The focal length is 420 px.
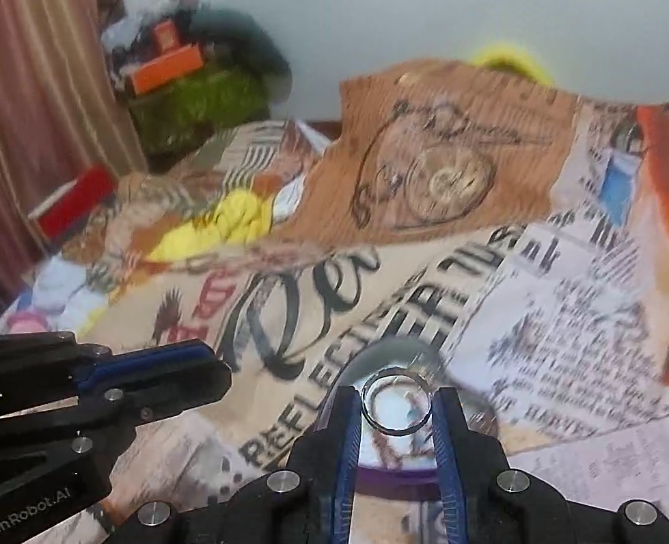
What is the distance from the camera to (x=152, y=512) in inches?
2.63

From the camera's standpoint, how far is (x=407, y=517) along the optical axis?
19.4 cm

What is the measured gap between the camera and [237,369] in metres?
0.33

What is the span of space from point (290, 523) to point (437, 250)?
332 millimetres

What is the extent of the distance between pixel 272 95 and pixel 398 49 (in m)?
0.66

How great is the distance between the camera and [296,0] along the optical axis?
1.41 m

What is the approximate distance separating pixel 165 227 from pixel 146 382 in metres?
0.79

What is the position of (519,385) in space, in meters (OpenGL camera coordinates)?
(0.118, -0.073, -0.245)

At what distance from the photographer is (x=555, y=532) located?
5.7 centimetres

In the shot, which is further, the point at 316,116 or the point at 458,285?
the point at 316,116

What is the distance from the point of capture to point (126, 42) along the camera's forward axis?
146.4 centimetres

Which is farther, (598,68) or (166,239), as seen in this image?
(598,68)

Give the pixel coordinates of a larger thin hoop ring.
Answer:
[396,403]

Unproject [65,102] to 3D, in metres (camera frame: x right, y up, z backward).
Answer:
(-1.184, 0.740, -1.452)

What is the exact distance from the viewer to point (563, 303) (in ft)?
0.93

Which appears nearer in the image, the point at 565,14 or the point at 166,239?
the point at 166,239

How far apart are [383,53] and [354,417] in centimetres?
155.3

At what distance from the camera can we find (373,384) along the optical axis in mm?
248
